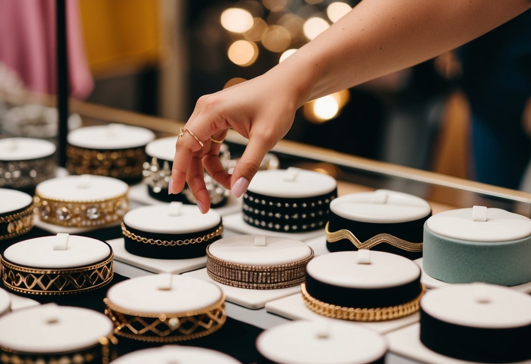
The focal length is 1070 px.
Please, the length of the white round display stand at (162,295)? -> Roughly 8.0 centimetres.
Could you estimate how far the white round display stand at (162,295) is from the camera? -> Roughly 73.3 centimetres.
